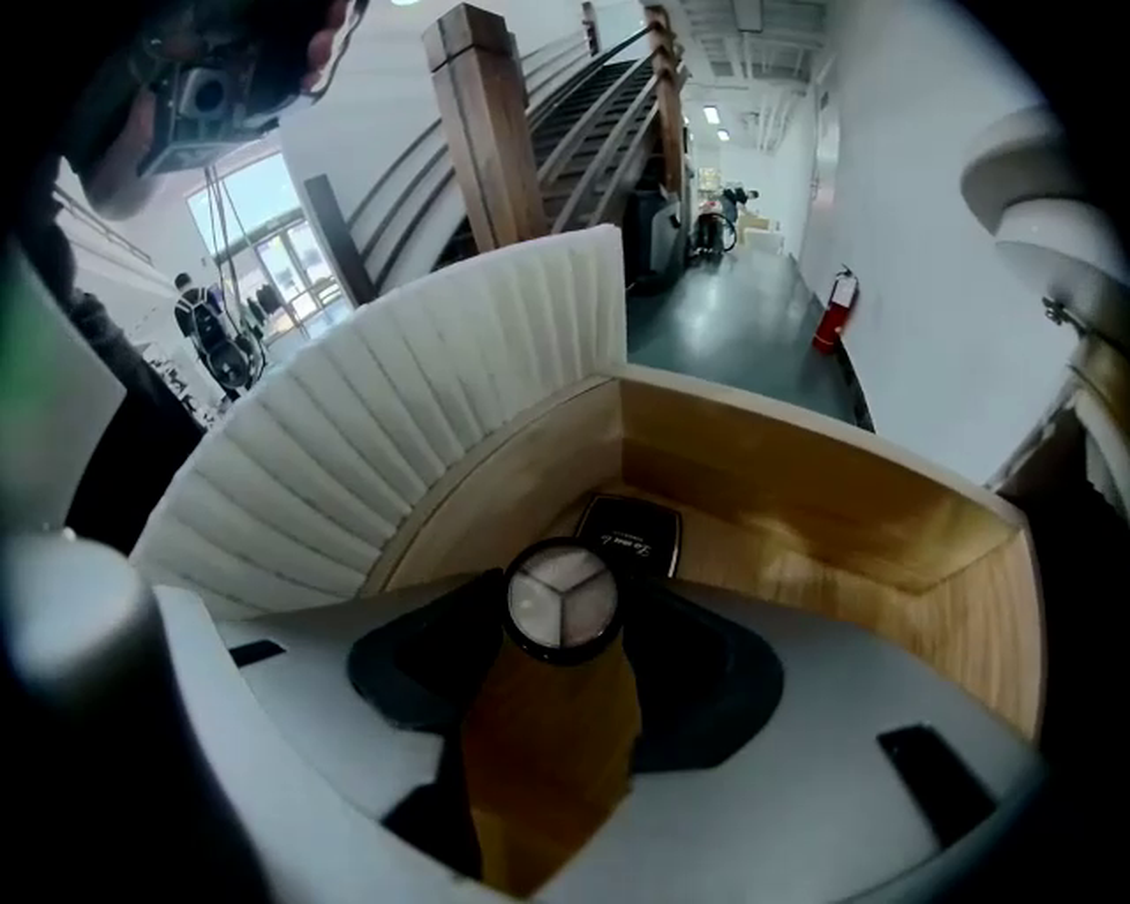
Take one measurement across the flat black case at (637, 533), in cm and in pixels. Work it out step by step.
Physical size ≈ 6.7 cm
Edges: (583, 516), (680, 548)
Size in pixels = √((680 − 583)² + (548 − 516)²) = 102 px
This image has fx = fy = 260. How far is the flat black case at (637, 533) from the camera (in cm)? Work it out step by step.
Distance from the camera = focal length × physical size / size in pixels = 260 × 6.7 / 102 = 17.1 cm
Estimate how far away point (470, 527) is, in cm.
12.0
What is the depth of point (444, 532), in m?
0.11
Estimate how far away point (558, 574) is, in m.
0.10
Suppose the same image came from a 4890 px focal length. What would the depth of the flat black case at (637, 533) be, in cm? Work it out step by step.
Distance from the camera = focal length × physical size / size in pixels = 4890 × 6.7 / 102 = 321.2 cm
